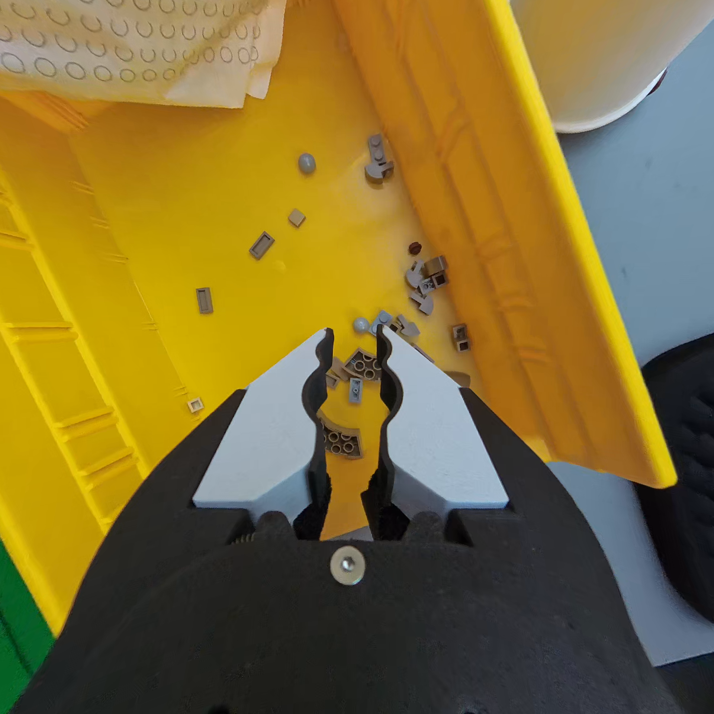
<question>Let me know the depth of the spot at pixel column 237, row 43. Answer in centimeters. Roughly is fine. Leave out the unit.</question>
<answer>15</answer>
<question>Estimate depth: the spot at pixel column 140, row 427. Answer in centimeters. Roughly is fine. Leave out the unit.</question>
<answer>16</answer>
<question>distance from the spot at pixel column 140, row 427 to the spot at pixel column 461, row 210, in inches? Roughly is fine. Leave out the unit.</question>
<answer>8</answer>
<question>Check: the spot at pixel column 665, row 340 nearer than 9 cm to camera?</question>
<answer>No.</answer>
